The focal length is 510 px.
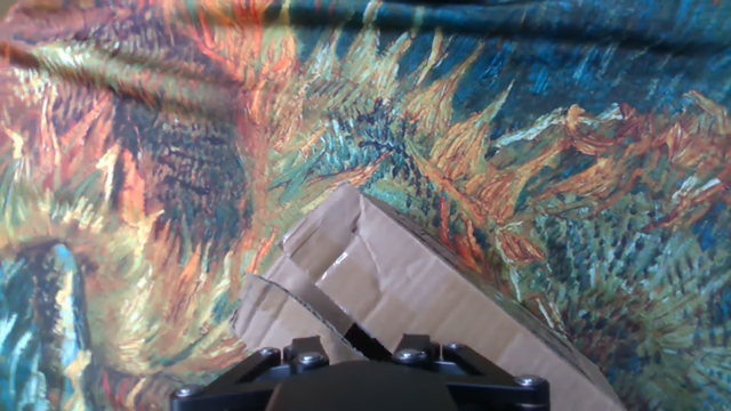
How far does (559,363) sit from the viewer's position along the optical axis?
264mm

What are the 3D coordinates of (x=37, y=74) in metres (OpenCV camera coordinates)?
(-0.325, -0.124, 0.508)

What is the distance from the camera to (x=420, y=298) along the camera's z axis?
0.917 ft

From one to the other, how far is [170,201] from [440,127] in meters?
0.251

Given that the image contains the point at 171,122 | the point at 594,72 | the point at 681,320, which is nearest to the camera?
the point at 681,320

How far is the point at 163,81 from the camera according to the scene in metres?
0.474

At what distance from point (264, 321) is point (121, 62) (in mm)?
329

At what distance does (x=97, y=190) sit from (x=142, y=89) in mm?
104

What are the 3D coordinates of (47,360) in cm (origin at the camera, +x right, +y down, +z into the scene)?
(-29.9, 14.8, 48.2)

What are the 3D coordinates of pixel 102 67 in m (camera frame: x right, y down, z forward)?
(-0.249, -0.124, 0.484)

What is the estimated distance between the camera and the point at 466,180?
0.420 meters

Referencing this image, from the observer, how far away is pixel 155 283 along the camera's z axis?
46.7 centimetres

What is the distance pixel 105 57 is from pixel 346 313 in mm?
369

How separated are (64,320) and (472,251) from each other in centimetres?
37.9

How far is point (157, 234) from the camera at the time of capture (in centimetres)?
47.1

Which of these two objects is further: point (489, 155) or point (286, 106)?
point (286, 106)

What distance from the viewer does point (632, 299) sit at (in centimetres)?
38.7

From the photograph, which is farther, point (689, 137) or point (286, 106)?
point (286, 106)

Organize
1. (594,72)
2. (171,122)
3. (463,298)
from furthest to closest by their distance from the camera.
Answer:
1. (171,122)
2. (594,72)
3. (463,298)

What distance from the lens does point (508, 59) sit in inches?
16.57

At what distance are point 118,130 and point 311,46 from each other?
200 mm

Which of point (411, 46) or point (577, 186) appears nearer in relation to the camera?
point (577, 186)

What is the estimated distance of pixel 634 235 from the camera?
1.283 feet
